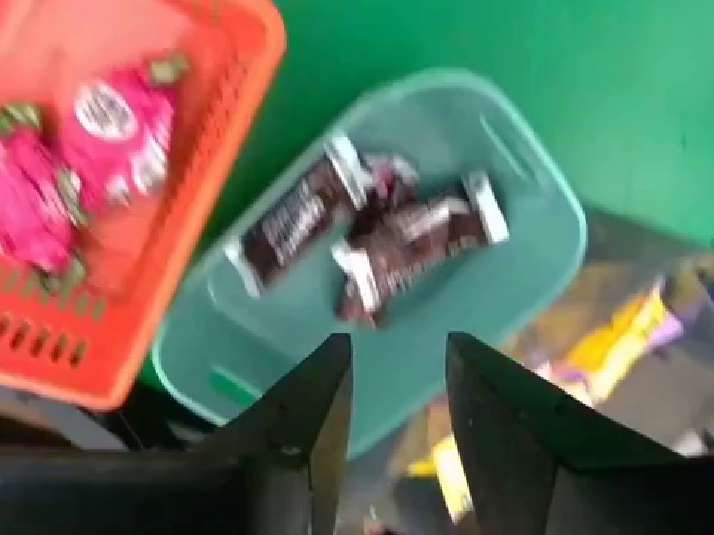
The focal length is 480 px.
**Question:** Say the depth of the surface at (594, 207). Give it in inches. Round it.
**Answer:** approximately 10 inches

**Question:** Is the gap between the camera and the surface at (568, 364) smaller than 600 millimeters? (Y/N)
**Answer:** Y

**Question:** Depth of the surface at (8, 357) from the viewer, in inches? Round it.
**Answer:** approximately 7 inches

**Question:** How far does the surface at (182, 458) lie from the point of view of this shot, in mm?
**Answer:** approximately 34 millimeters

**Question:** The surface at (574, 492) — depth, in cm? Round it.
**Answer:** approximately 6 centimeters

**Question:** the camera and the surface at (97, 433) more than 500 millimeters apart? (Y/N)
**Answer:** N

